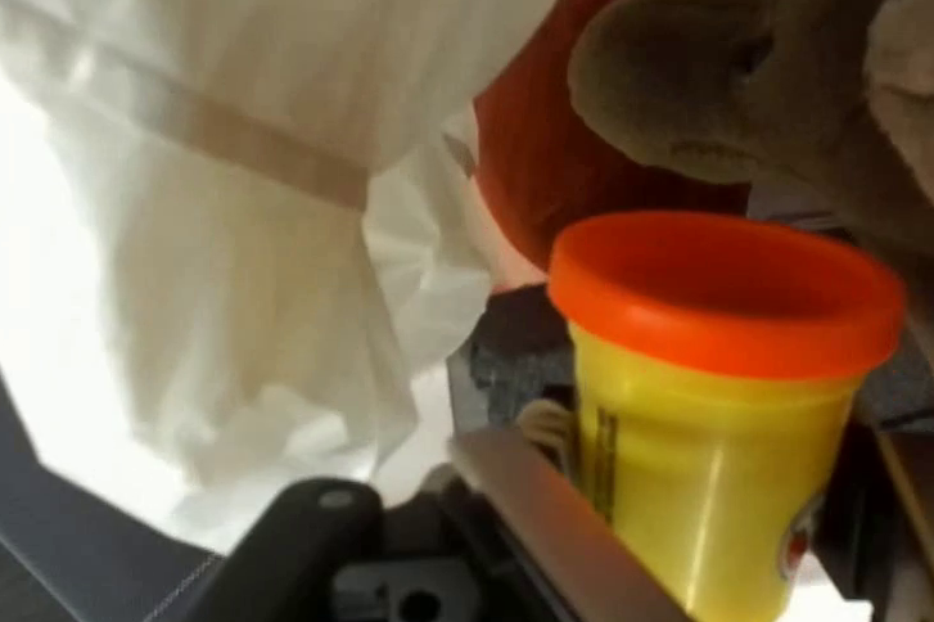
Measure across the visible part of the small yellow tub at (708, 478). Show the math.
Actual size ≈ 3.9 cm
Opposite edges: (574, 355), (835, 466)
Size in pixels = √((835 − 574)² + (466 − 355)²) = 284 px
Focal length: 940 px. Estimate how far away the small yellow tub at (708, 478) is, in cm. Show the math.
Depth = focal length × actual size ÷ size in pixels = 940 × 3.9 ÷ 284 = 12.9 cm
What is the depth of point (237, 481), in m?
0.130
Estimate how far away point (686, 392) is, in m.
0.119
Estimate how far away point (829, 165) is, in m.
0.147
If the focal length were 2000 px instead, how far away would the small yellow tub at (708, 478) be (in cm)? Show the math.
Depth = focal length × actual size ÷ size in pixels = 2000 × 3.9 ÷ 284 = 27.5 cm
